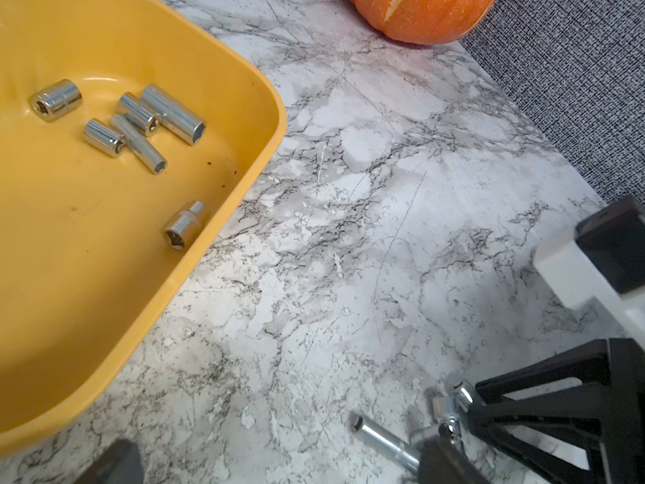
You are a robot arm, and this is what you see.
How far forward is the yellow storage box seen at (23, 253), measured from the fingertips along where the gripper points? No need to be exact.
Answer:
About 98 millimeters
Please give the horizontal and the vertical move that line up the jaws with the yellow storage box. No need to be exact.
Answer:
Left 125 millimeters, up 4 millimeters
